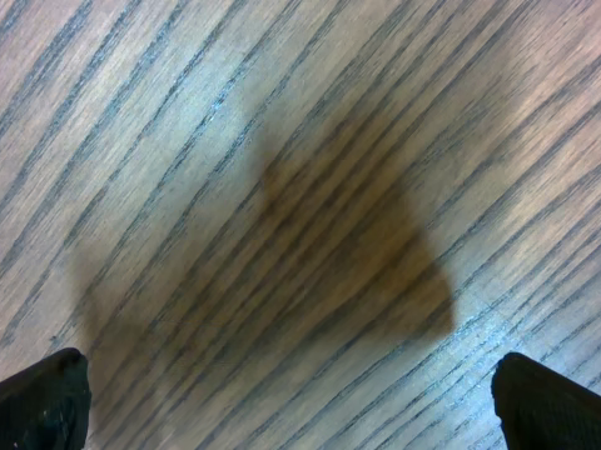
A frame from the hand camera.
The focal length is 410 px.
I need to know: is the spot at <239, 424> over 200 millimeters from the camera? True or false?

False.

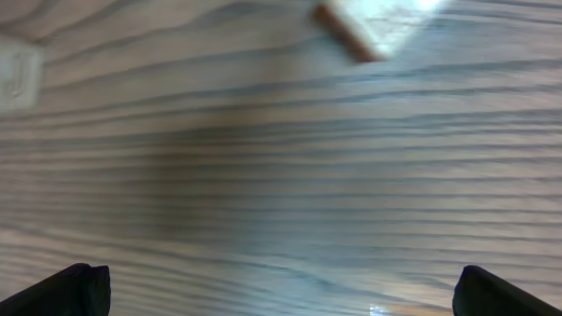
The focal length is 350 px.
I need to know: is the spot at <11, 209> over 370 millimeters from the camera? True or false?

False.

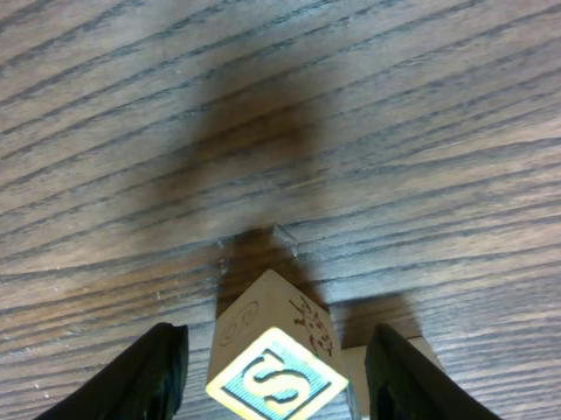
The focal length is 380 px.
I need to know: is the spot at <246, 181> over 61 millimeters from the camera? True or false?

True.

